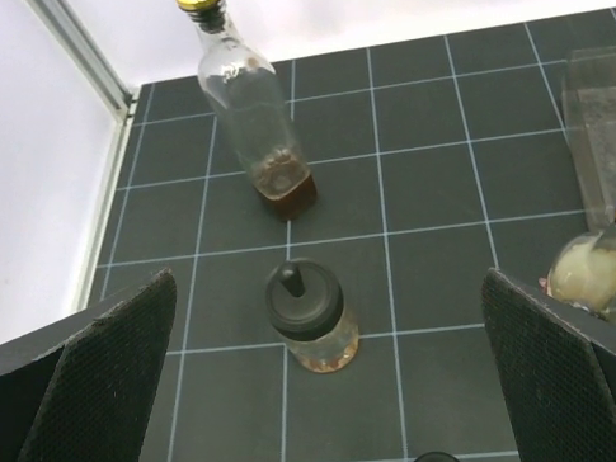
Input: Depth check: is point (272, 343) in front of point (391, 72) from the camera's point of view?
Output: Yes.
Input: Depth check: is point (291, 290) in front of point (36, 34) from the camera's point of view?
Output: Yes.
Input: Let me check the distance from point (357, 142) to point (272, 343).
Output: Roughly 25.4 centimetres.
